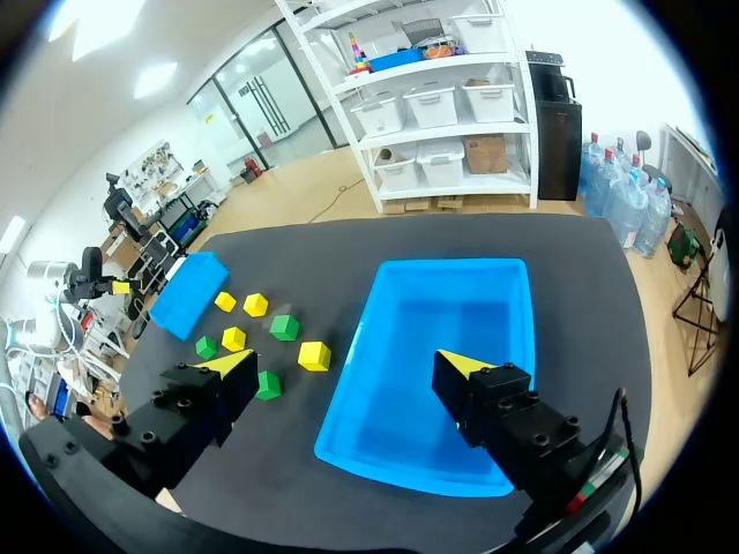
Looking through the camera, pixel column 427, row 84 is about 119.9 centimeters away.
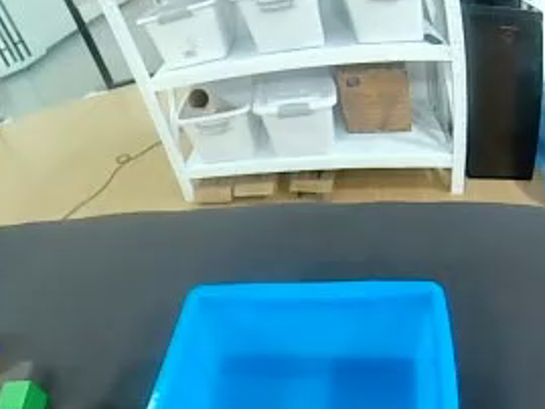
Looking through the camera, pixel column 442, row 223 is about 40.4 centimeters away.
